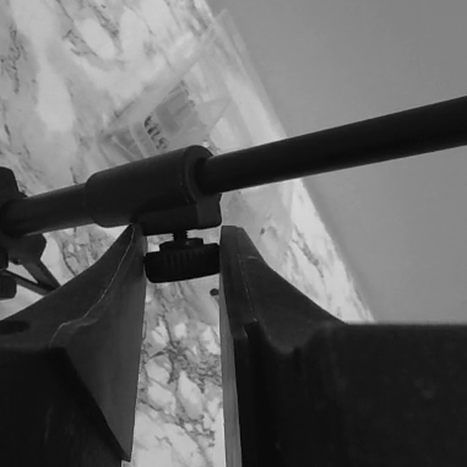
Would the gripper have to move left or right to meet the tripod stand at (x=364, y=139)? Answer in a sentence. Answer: Horizontally, the tripod stand at (x=364, y=139) is offset from the gripper to the right.
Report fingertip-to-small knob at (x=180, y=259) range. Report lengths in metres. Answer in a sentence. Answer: From the end effector fingertips to the small knob at (x=180, y=259) it is 0.017 m.
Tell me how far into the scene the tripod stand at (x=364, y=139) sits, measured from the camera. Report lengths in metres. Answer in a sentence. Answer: From where the picture was taken, the tripod stand at (x=364, y=139) is about 0.107 m away.
